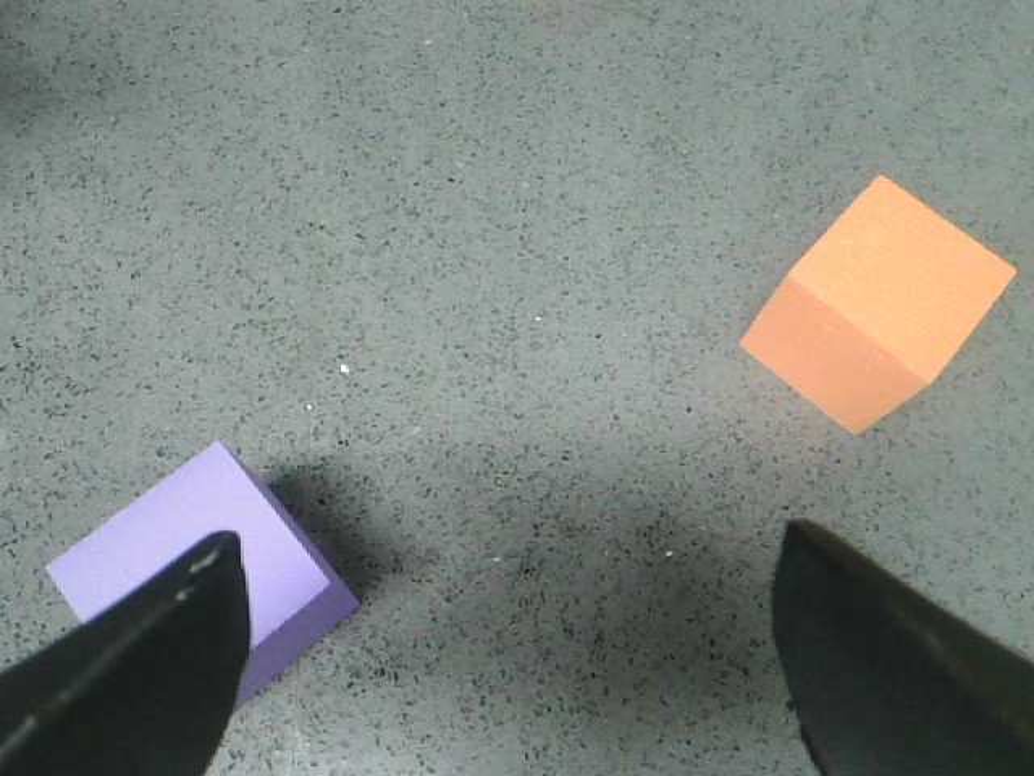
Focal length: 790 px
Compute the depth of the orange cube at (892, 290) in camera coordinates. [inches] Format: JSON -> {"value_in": 11}
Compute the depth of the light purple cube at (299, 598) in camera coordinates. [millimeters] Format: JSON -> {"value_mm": 237}
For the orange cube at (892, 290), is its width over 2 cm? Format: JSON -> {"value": true}
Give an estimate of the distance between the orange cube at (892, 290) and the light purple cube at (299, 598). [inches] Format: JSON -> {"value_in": 9}
